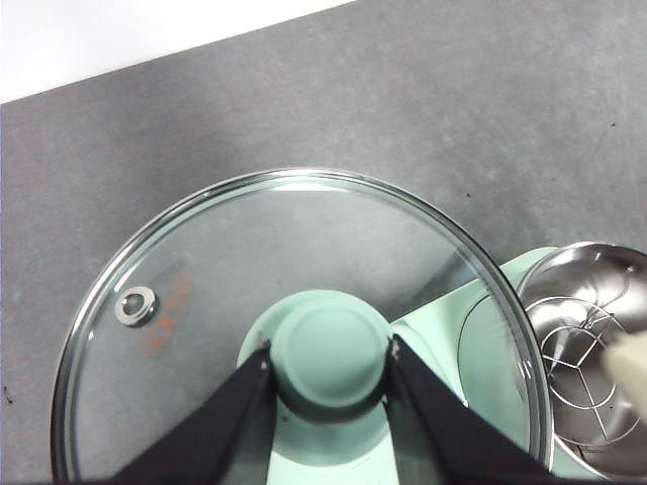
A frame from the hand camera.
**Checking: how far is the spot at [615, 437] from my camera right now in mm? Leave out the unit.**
358

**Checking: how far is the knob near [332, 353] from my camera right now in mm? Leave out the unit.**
105

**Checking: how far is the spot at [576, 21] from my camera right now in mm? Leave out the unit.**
611

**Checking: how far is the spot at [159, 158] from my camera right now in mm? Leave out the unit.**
460

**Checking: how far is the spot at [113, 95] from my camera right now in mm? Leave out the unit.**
481

